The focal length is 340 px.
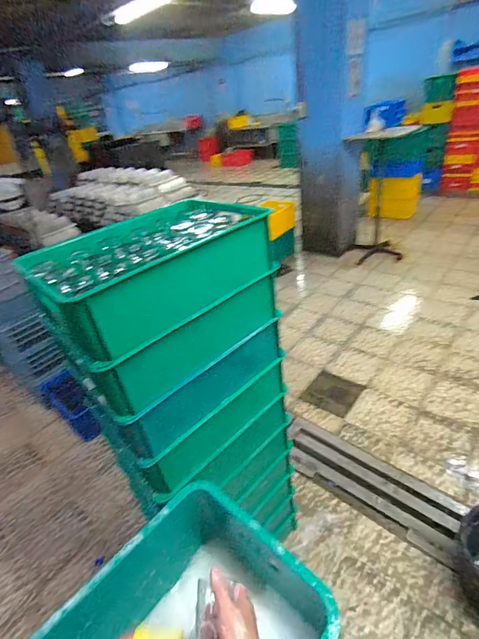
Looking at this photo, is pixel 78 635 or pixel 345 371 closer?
pixel 78 635

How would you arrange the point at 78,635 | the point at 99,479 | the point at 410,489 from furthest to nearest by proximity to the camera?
the point at 99,479
the point at 410,489
the point at 78,635

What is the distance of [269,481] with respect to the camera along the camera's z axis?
116.5cm

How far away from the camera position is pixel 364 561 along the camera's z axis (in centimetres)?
135.7

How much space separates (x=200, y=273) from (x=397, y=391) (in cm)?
173.8

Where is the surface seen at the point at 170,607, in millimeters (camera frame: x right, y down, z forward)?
(-152, 632, 752)

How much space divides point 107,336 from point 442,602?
5.109 ft

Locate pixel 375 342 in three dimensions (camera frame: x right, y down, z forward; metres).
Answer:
(1.036, 0.176, 2.605)

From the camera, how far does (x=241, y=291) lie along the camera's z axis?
790 mm

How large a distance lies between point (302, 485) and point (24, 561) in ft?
4.262

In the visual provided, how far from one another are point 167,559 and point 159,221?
798 millimetres

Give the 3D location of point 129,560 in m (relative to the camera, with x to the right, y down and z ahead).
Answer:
(-0.216, 0.471, 0.671)

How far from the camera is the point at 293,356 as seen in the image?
2.618 meters

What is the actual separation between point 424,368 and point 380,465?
33.04 inches

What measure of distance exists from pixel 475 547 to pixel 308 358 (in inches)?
57.13

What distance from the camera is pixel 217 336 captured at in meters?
0.804

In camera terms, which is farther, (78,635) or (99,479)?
(99,479)

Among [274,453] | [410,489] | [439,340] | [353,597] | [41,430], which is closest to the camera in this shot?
[274,453]

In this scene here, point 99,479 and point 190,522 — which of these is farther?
point 99,479

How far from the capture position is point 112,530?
1658 millimetres

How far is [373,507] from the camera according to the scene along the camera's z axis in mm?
1580

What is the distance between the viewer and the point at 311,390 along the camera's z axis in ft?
7.421

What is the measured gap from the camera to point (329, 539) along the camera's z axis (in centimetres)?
147.4
